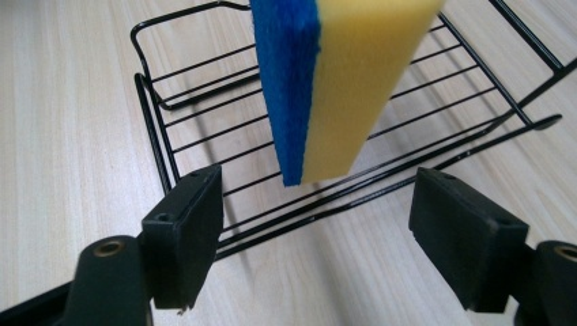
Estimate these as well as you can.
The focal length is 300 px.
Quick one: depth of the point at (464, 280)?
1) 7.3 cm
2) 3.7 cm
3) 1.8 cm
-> 1) 7.3 cm
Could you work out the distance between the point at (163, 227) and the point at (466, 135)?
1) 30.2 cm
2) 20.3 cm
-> 2) 20.3 cm
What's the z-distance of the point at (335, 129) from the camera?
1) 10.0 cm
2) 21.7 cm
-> 1) 10.0 cm
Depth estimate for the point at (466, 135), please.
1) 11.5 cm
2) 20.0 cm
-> 2) 20.0 cm
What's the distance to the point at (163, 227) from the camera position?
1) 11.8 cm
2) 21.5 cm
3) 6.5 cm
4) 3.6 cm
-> 3) 6.5 cm
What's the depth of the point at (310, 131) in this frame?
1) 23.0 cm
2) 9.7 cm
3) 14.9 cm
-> 2) 9.7 cm
